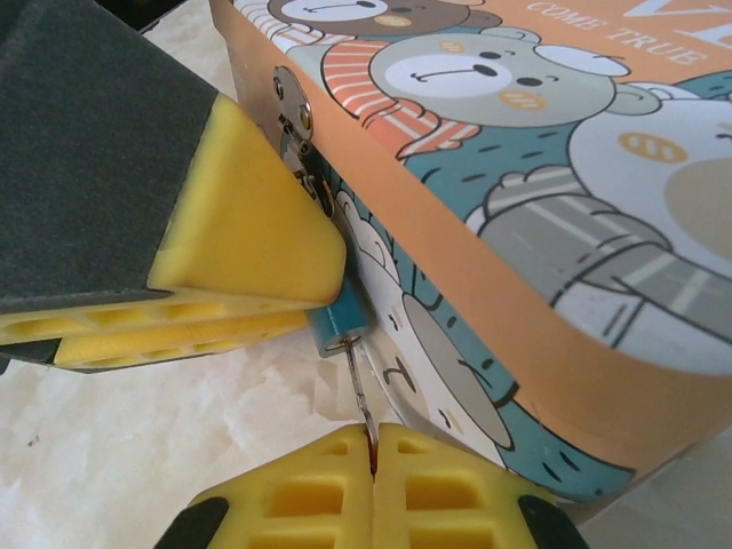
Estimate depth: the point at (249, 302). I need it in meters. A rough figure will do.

about 0.08m

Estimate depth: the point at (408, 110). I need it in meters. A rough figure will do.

about 0.07m

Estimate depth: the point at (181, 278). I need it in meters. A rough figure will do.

about 0.06m

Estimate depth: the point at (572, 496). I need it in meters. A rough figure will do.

about 0.07m

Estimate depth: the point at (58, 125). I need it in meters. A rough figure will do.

about 0.06m

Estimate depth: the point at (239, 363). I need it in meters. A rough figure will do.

about 0.19m

